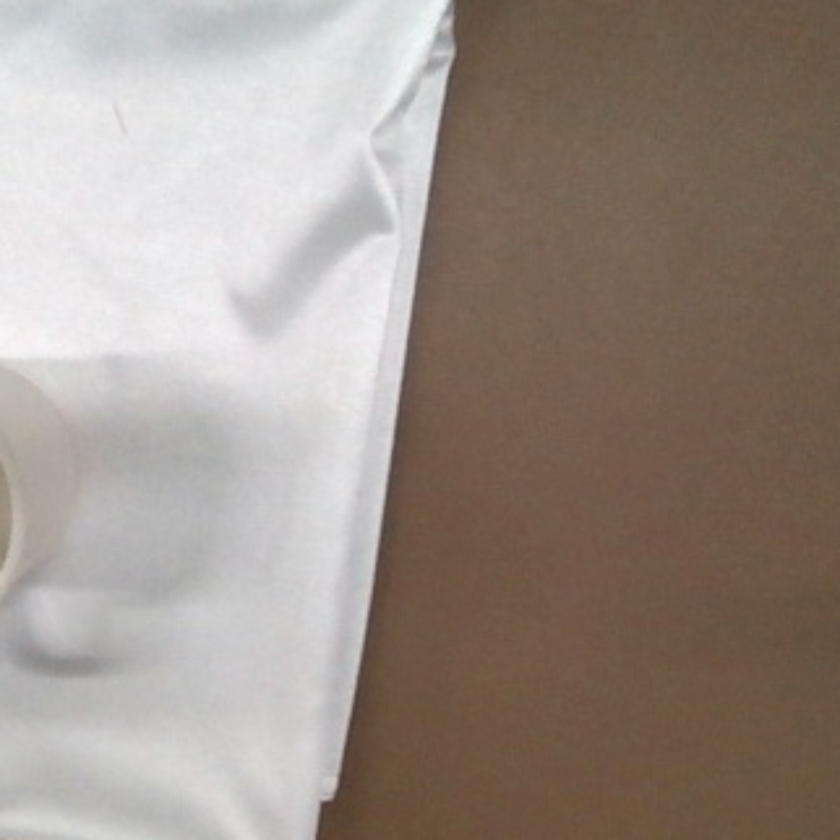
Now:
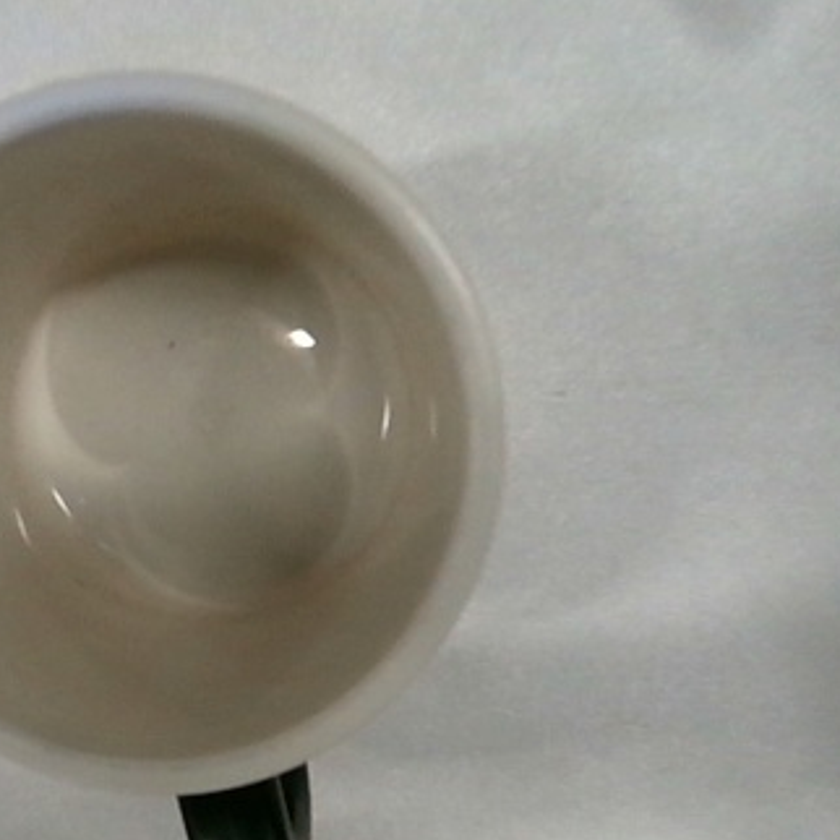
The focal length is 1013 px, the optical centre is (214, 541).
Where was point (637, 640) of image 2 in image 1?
[173, 626]
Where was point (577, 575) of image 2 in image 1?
[148, 587]
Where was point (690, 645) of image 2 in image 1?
[199, 634]
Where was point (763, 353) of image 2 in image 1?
[255, 490]
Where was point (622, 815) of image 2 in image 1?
[153, 716]
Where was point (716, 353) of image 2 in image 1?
[232, 486]
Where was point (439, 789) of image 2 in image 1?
[62, 686]
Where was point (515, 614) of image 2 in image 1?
[113, 601]
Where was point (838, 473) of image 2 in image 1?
[284, 559]
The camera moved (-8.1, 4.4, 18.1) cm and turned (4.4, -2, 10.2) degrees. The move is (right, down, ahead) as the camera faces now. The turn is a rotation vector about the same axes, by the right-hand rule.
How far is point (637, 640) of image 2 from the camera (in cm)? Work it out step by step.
Same point in image 1: (173, 626)
Lens distortion: small
Without the rotation = (173, 626) rotated by (-4.4, 2, -10.2) degrees = (231, 707)
Shift in x = 231 − 637 = -406 px
Pixels from centre = 231 − 214 = 17 px
Depth = (focal length × move right − pixels from centre × move ahead) / shift = (1013 × (-8.1) − 17 × 18.1) / (-406) = (-8205.3 − 307.7) / (-406) = -8513 / (-406) = 21.0 cm
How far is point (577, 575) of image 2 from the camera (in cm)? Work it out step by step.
Same point in image 1: (148, 587)
Lens distortion: small
Without the rotation = (148, 587) rotated by (-4.4, 2, -10.2) degrees = (199, 673)
Shift in x = 199 − 577 = -378 px
Pixels from centre = 199 − 214 = -15 px
Depth = (focal length × move right − pixels from centre × move ahead) / shift = (1013 × (-8.1) − (-15) × 18.1) / (-378) = (-8205.3 − (-271.5)) / (-378) = -7933.8 / (-378) = 21.0 cm
